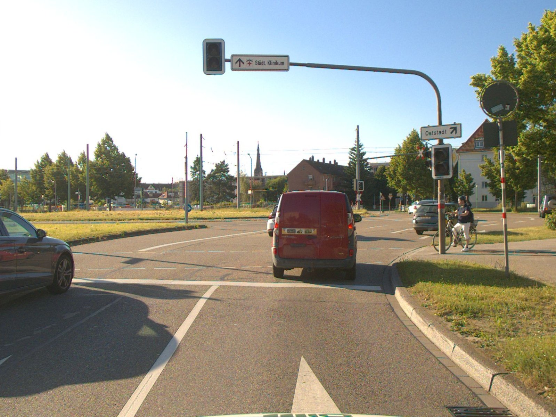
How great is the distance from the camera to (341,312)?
7.96m

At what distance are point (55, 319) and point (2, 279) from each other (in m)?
0.96

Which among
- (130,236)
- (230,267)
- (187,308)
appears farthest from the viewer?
(130,236)

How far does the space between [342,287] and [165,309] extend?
3.62m

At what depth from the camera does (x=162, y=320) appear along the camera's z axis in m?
7.31

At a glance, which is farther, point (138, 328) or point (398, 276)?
point (398, 276)

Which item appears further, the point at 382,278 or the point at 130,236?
the point at 130,236

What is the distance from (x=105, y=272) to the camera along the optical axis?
1203cm

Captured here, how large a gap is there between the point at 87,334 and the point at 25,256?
2.31 metres

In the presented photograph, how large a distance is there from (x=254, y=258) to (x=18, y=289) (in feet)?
26.1

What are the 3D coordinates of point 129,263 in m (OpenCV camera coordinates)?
(-3.64, 1.29, 13.75)

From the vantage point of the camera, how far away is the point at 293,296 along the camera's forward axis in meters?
9.03

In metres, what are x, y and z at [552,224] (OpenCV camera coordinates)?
(12.82, 0.70, 26.23)

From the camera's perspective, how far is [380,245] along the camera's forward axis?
19764 mm

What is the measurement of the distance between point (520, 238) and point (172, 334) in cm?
1767

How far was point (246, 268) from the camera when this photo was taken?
13.1 meters

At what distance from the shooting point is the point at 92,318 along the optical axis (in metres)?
7.45

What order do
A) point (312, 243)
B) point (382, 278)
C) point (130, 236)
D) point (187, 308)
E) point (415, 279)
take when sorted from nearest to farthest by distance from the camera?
point (187, 308) → point (415, 279) → point (312, 243) → point (382, 278) → point (130, 236)

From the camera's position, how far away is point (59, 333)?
258 inches

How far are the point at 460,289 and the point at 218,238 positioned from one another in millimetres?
15271

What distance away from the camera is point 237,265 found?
13463 mm

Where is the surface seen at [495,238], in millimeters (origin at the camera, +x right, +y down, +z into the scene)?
(8219, 1075, 21247)

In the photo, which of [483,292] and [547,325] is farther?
[483,292]
